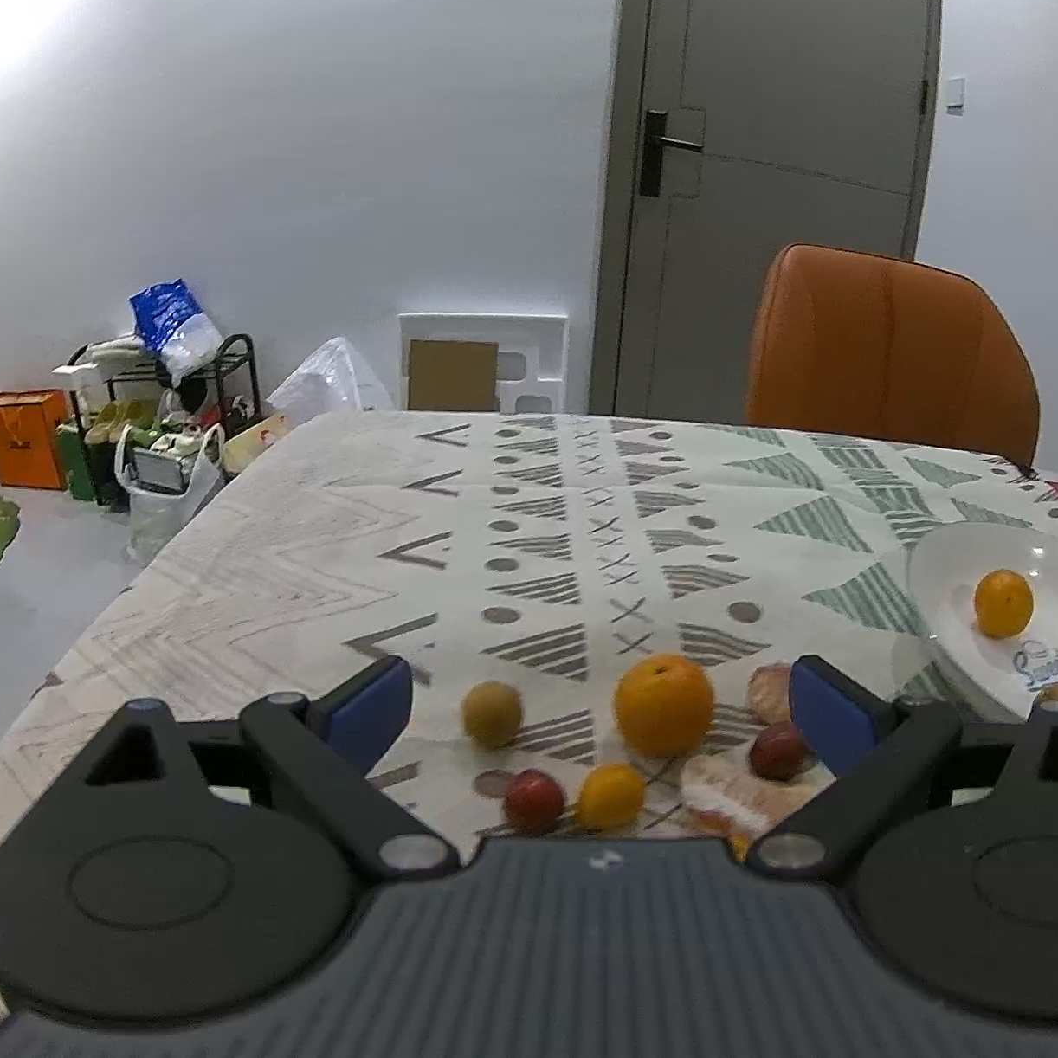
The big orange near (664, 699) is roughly 4.0 centimetres across.
